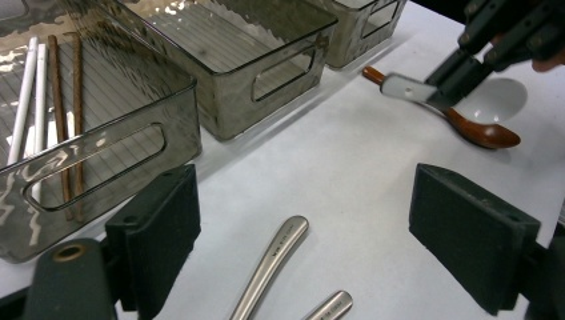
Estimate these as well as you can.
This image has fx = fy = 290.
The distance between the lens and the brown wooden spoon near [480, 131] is 11.7 in.
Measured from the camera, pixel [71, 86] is 11.3 in away.
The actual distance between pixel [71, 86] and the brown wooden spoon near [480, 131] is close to 16.5 in.
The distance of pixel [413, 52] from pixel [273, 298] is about 15.0 in.
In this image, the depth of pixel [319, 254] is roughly 8.4 in.
